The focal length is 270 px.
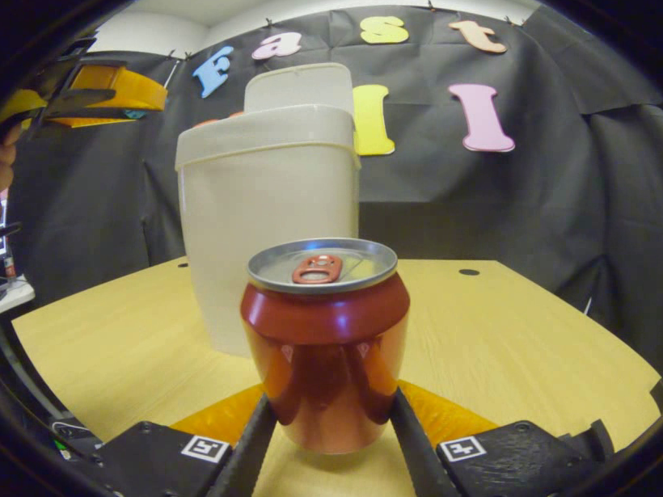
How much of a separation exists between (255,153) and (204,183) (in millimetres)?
66

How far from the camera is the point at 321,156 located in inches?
8.68

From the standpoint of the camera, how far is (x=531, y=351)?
22.2cm

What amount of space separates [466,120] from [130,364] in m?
0.981

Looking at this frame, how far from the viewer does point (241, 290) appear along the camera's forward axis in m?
0.255

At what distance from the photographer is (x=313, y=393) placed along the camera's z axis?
0.079m

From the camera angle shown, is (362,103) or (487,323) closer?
(487,323)

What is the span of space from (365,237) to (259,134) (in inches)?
23.09

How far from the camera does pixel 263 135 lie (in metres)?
0.217

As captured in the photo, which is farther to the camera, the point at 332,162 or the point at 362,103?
the point at 362,103

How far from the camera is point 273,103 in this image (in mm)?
383

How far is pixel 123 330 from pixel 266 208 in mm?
357

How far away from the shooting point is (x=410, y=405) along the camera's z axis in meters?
0.097

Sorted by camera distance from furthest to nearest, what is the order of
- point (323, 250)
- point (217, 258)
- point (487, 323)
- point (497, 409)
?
point (487, 323) → point (217, 258) → point (497, 409) → point (323, 250)

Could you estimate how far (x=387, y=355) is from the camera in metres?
0.083

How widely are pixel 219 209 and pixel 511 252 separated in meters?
0.779

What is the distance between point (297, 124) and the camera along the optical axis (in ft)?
0.696

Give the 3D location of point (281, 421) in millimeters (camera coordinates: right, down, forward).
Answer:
(-25, 96, 99)

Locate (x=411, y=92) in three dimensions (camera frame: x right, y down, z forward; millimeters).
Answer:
(249, -578, 659)

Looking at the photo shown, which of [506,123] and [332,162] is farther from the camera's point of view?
[506,123]

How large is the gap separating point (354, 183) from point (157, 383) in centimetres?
33.0

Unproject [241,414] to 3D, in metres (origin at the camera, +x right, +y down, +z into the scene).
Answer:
(-0.042, 0.085, 0.089)

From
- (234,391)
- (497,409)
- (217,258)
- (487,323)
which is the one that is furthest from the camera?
(487,323)
